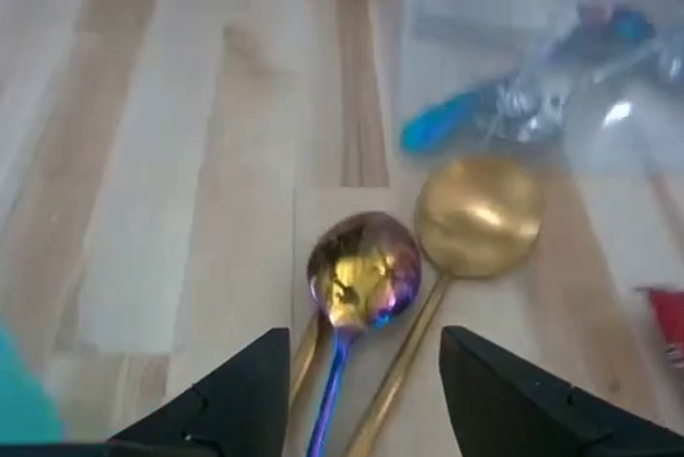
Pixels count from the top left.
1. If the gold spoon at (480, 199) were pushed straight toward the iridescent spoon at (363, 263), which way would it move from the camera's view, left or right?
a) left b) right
a
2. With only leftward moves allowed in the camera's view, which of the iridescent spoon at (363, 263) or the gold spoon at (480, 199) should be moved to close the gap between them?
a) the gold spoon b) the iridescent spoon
a
